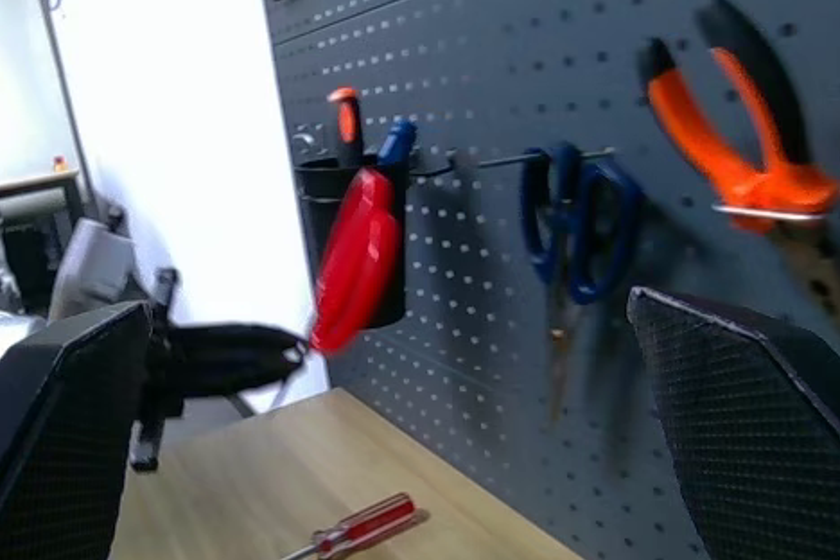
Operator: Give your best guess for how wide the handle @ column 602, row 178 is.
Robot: 0.031 m.
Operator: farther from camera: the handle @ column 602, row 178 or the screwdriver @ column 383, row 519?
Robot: The screwdriver.
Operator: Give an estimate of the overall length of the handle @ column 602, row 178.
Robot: 0.071 m.
